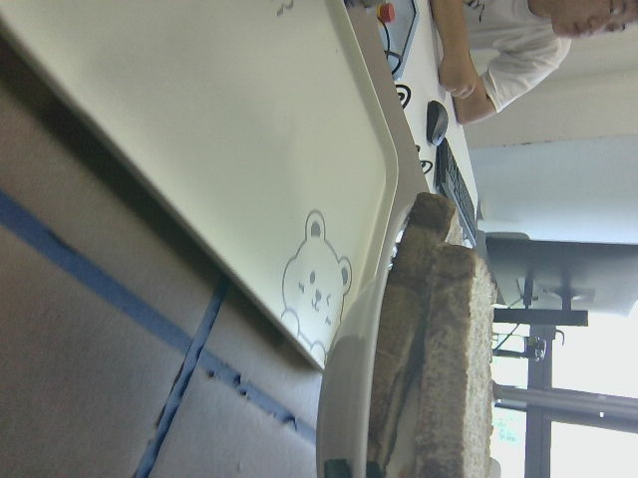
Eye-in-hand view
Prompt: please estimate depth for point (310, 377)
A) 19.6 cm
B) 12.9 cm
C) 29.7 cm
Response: C

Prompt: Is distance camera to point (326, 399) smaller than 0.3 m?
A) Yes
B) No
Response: A

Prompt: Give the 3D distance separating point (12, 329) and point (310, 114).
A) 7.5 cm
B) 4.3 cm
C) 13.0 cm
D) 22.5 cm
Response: D

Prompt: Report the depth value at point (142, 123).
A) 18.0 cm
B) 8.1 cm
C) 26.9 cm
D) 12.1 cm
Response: A

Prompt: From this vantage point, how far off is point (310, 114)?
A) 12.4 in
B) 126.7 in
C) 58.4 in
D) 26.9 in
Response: A

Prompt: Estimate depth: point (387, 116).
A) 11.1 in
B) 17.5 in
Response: B

